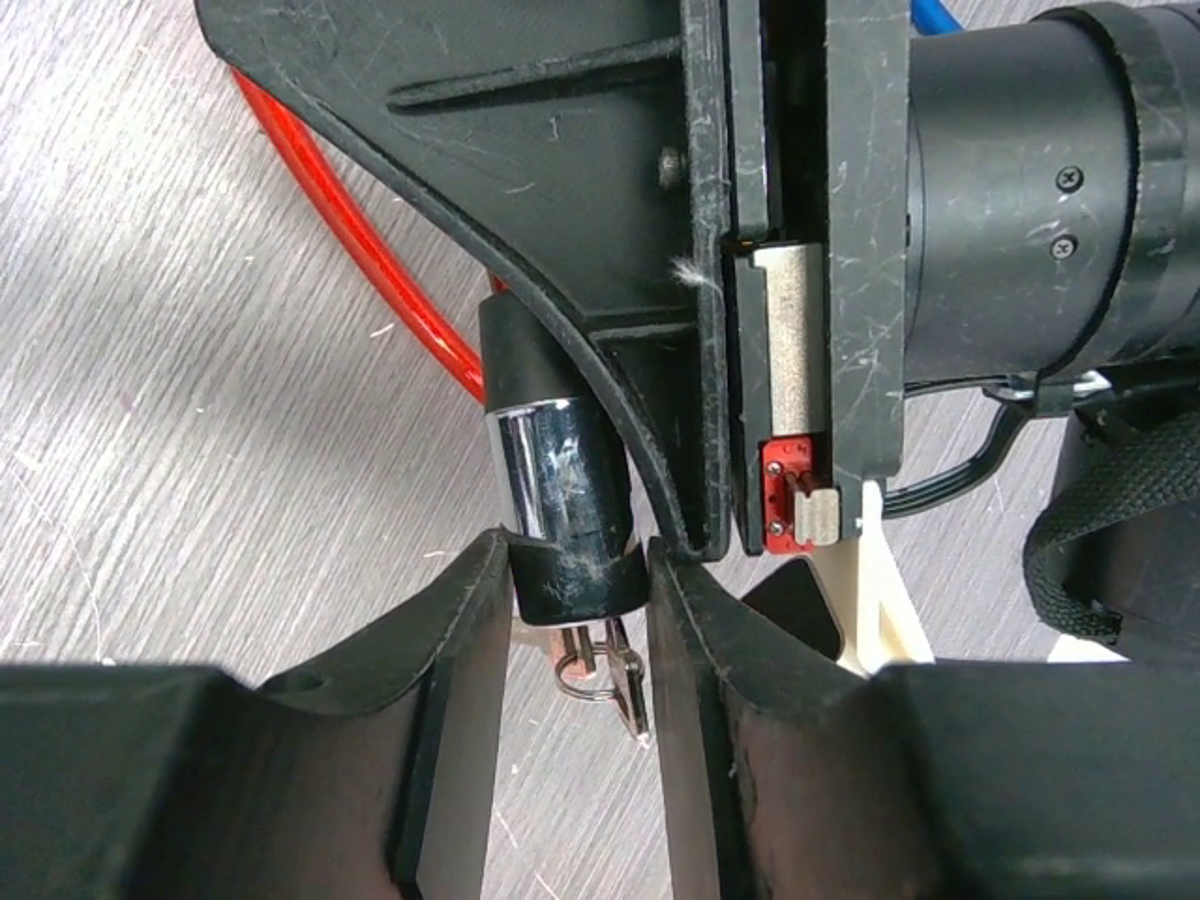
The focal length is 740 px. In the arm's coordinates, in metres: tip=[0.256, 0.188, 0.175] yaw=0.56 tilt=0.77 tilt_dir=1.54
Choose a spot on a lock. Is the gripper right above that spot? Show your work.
Lock: pixel (550, 484)
Where the gripper would land: (389, 410)
Offset right in the image ≈ -0.012 m (measured in the arm's xy plane; from this camera angle, the point appears right of the landing spot)
Offset up in the image ≈ 0.018 m (measured in the arm's xy plane; from this camera angle, the point appears below the landing spot)
Image right, in the arm's axes = (cos(yaw), sin(yaw)) = (cos(0.56), sin(0.56)) = (0.847, 0.531)
Image up, in the arm's axes = (-sin(yaw), cos(yaw)) = (-0.531, 0.847)
Move = offset right * image right + offset up * image up = -0.012 * (0.847, 0.531) + 0.018 * (-0.531, 0.847) = (-0.020, 0.009) m
New position = tip + move = (0.256, 0.188) + (-0.020, 0.009) = (0.236, 0.197) m
Length of the move = sqrt((-0.020)^2 + 0.009^2) = 0.022 m
Lined up (within 0.02 m)? 0.022 >= 0.02, so no
